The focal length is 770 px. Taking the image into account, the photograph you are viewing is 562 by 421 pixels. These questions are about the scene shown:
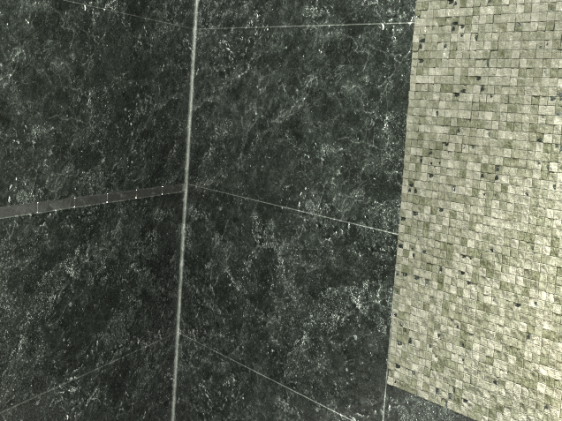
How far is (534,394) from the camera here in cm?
170

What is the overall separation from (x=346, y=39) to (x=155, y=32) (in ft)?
2.34

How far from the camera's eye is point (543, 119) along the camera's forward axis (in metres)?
1.65

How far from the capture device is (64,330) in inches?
91.0

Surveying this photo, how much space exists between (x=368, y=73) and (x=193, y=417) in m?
1.45

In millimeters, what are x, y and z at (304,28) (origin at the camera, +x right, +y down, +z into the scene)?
(71, -540, 2272)

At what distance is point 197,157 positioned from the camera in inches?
108

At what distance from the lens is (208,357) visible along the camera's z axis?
274cm

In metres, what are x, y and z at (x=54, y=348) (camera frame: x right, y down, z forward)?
(-0.64, 0.39, 2.28)

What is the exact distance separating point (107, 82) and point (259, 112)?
47 centimetres

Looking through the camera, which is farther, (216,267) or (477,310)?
(216,267)

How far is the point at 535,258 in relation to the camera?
5.52ft

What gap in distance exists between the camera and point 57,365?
7.57 ft

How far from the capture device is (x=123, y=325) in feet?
8.45

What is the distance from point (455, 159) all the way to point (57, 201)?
3.64 ft

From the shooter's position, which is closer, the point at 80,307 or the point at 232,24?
the point at 80,307

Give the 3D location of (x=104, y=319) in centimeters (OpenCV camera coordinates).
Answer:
(-55, 34, 248)

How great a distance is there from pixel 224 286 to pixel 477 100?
1.19m

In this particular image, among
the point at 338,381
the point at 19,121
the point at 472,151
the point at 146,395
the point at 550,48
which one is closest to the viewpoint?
the point at 550,48

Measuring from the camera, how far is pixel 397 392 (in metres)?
2.04

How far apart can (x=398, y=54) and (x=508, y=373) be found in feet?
2.78

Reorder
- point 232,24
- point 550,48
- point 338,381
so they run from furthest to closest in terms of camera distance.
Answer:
1. point 232,24
2. point 338,381
3. point 550,48

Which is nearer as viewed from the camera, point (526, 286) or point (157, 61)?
point (526, 286)
